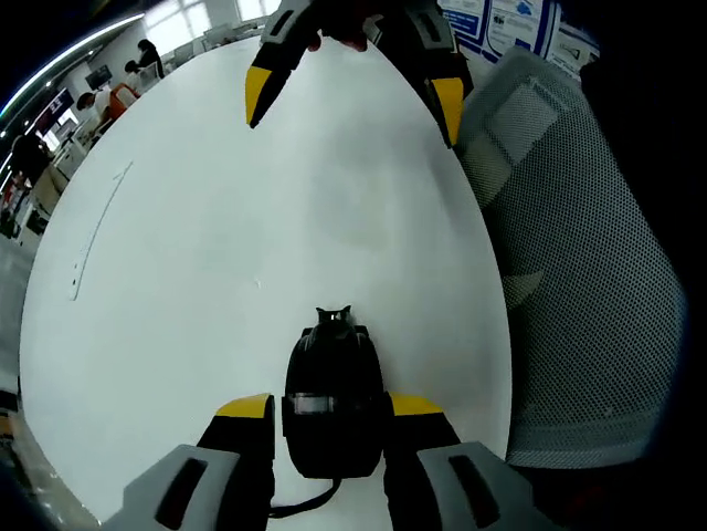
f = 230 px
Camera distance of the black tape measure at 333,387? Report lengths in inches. About 3.3 inches.
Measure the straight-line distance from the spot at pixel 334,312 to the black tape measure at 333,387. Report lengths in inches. About 3.8 inches.
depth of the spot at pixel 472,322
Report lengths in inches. About 6.9 inches.
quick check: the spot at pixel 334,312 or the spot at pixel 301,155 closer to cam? The spot at pixel 334,312.
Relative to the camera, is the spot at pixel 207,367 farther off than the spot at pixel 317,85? No.
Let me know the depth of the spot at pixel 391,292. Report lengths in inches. About 7.4 inches.
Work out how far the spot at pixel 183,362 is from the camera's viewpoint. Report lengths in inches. About 6.8 inches.
